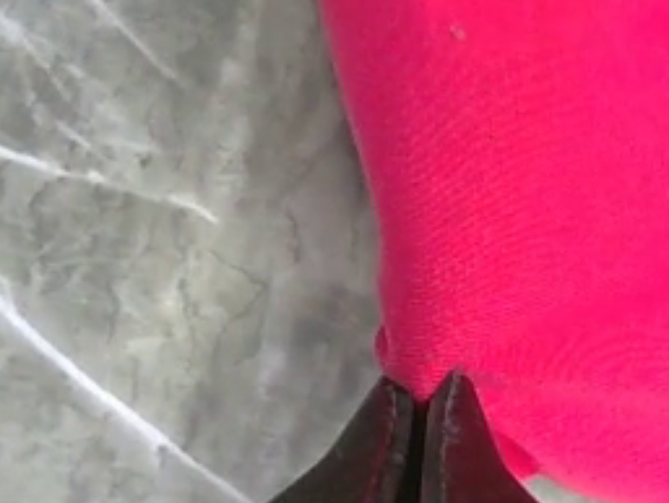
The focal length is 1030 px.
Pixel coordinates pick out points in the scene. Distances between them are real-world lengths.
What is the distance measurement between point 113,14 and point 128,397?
70 mm

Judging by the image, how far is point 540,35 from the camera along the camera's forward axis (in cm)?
18.5

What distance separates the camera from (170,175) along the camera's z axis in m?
0.193

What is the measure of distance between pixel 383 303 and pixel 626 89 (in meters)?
0.061

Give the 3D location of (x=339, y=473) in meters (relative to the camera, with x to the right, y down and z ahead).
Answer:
(0.001, 0.022, 0.104)

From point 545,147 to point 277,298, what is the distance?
5.9cm

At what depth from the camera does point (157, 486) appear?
0.664ft

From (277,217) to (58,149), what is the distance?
4.1 centimetres

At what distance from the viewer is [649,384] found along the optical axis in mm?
195

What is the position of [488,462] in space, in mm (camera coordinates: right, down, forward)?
(16, 22, 106)

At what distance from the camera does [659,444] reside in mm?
200

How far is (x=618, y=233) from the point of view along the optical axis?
193 millimetres

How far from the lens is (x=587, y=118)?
189mm

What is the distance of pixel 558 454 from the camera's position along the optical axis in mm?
195

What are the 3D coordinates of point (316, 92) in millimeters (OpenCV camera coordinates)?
(-3, -30, 195)

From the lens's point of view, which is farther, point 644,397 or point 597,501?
point 597,501

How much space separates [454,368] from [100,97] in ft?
0.261

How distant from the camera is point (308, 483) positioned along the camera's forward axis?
0.334 feet

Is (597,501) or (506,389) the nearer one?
(506,389)
